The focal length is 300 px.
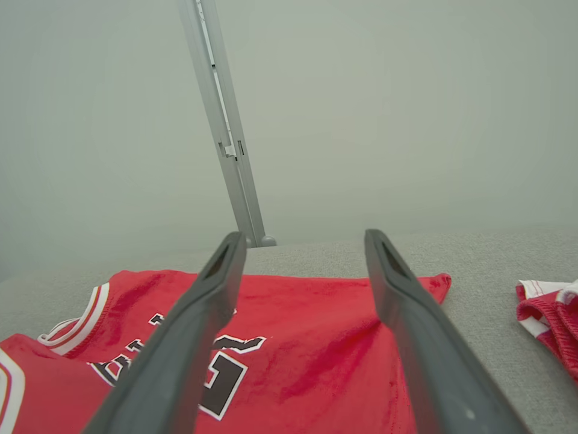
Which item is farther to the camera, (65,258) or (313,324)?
(65,258)

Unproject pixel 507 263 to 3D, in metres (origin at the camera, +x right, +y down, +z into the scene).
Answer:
(0.263, 0.056, 0.349)

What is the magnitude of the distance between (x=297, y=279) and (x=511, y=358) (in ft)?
0.681

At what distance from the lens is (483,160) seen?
0.656m

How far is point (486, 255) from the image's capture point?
1.214 ft

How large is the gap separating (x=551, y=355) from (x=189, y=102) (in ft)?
2.490

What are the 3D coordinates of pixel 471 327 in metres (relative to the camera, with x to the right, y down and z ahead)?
(0.169, 0.102, 0.269)

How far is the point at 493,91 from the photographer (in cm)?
60.0

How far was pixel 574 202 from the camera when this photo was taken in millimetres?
660

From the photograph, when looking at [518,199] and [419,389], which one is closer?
[419,389]

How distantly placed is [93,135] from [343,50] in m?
0.659

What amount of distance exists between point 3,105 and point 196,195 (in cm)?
57.1

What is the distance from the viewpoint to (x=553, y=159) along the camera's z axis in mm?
632

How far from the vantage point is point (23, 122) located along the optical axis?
784 mm

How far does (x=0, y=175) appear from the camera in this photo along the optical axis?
2.836ft

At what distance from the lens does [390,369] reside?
0.230 meters

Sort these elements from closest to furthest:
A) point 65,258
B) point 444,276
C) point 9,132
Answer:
point 444,276 → point 9,132 → point 65,258

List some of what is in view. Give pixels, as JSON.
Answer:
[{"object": "hem", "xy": [432, 283]}]
